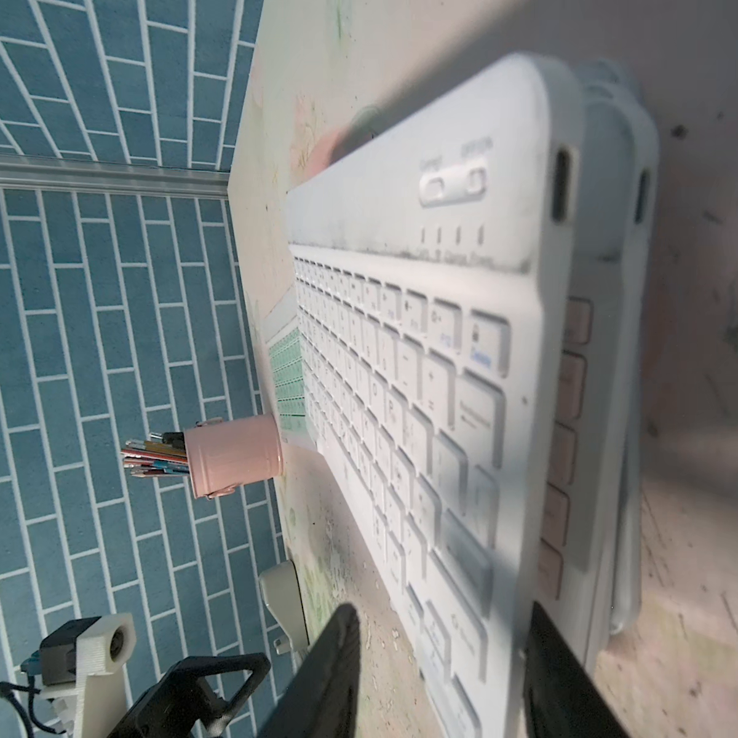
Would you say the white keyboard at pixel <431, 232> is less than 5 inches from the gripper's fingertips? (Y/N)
Y

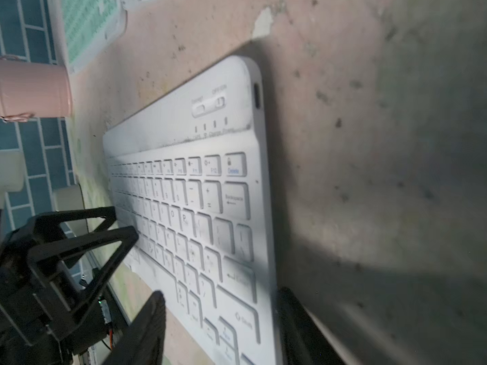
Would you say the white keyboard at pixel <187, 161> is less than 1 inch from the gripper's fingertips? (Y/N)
N

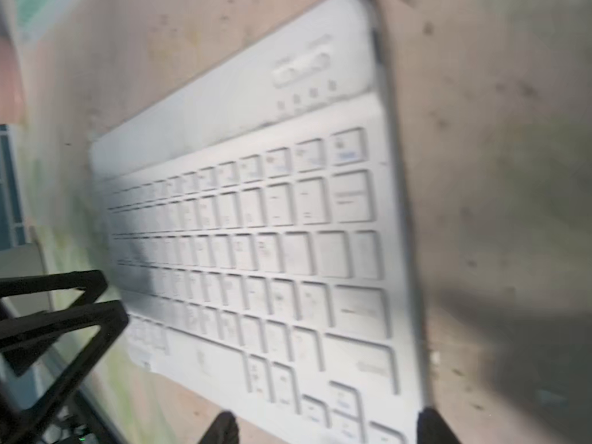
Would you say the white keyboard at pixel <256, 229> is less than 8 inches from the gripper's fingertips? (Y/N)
Y

